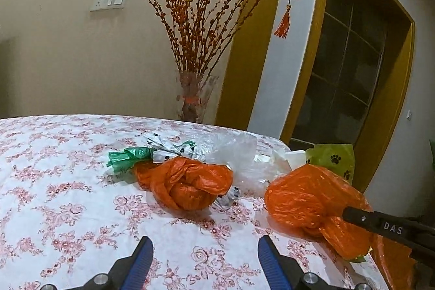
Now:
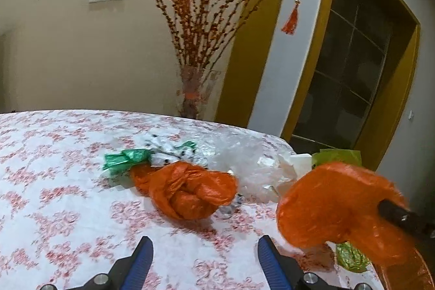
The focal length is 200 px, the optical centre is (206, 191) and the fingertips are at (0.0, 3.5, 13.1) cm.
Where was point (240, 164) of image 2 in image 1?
[237, 160]
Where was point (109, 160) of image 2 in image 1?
[112, 157]
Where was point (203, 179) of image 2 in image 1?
[201, 171]
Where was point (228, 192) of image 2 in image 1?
[224, 182]
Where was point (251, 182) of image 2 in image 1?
[248, 177]
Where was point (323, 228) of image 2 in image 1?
[316, 217]
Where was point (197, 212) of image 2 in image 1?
[196, 203]
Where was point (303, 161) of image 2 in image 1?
[298, 157]
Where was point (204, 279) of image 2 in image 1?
[202, 264]
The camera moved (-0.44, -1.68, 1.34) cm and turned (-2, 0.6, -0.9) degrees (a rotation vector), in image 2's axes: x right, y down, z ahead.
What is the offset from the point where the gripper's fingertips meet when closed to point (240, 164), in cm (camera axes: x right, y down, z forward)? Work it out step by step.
Same point in image 1: (237, 160)
Lens distortion: small
With the camera's turn undone = (237, 160) rotated by (2, -0.6, 0.9) degrees = (236, 153)
Shift in y = 153 − 164 = -11 px
Pixels from centre = 153 − 191 = -38 px
Depth = (focal length × move down − pixels from centre × move ahead) / shift = (200 × (-1.68) − (-38) × 1.34) / (-11) = (-336 − (-50.92)) / (-11) = -285.08 / (-11) = 25.9 cm
Right of the camera = (x − centre x) × depth / focal length = (240 − 206) × 25.9 / 200 = 4.4 cm
Down from the camera = (y − centre y) × depth / focal length = (164 − 191) × 25.9 / 200 = -3.5 cm
From the fingertips = (right, down, depth) − fingertips = (4.4, -3.5, 25.9) − (0.0, 3.5, 13.1) = (4.4, -7.0, 12.8) cm
Between the fingers? no
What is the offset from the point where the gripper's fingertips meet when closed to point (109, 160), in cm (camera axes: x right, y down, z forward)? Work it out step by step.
Same point in image 1: (112, 157)
Lens distortion: large, but it mostly cancels out here
With the camera's turn undone = (112, 157) rotated by (2, -0.6, 0.9) degrees = (109, 148)
Shift in y = 148 − 160 = -12 px
Pixels from centre = 148 − 191 = -43 px
Depth = (focal length × move down − pixels from centre × move ahead) / shift = (200 × (-1.68) − (-43) × 1.34) / (-12) = (-336 − (-57.62)) / (-12) = -278.38 / (-12) = 23.2 cm
Right of the camera ≈ -12.4 cm
Down from the camera ≈ -4.0 cm
From the fingertips = (right, down, depth) − fingertips = (-12.4, -4.0, 23.2) − (0.0, 3.5, 13.1) = (-12.4, -7.5, 10.1) cm
Between the fingers? no
